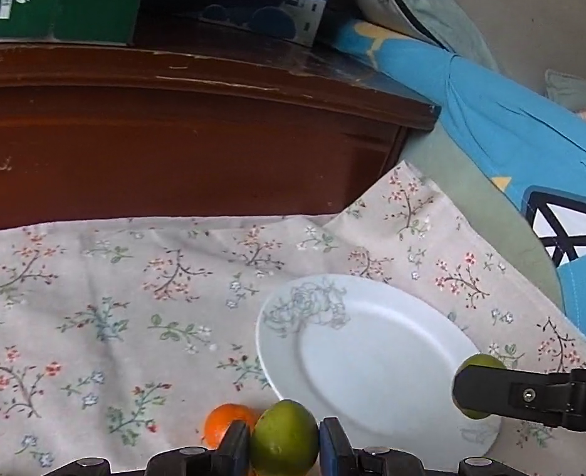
1. how far is point column 442, row 456 from point column 105, row 167 in real life
Tell me briefly.
Point column 105, row 167 and point column 442, row 456 sit about 34.4 cm from each other.
2. how far is point column 362, row 142 from point column 200, row 194 in real life
Tell me briefly.
Point column 200, row 194 and point column 362, row 142 sit about 17.2 cm from each other.
3. how far is point column 116, row 118 from point column 190, row 345 in real life
Tell me briefly.
Point column 190, row 345 and point column 116, row 118 sit about 18.7 cm from each other.
4. How far is point column 362, row 142 from where the picture was taken? Tell me briefly.
The depth of point column 362, row 142 is 47.2 cm.
5. Compute the depth of point column 116, row 118 in camera coordinates. Tell me briefly.
The distance between the lens and point column 116, row 118 is 34.5 cm.
6. How much distance separates the camera from point column 105, row 167? Tell me briefly.
Point column 105, row 167 has a depth from the camera of 36.7 cm.
7. What depth does the camera see point column 442, row 456 at? Tell me briefly.
The range from the camera to point column 442, row 456 is 28.5 cm.
